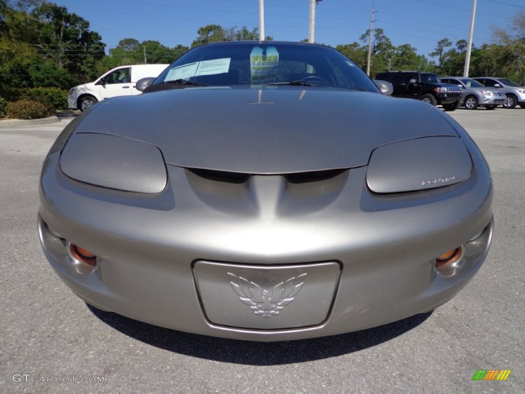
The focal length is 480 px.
**From this vantage point, how far off is the silver sports car, in feet? Digits only.**
5.7

**From this vantage point, how far off is the front bumper at (265, 244), in feet? Digits only.**
5.4

**From this vantage point, how far off is the pewter metallic hood, in feet? Digits only.**
6.7

**From this vantage point, how far off is the car windshield at (264, 66), in feet? Digits only.**
10.6

**From this vantage point, how far off is the headlight cover at (418, 165), in feet? Digits only.**
6.3

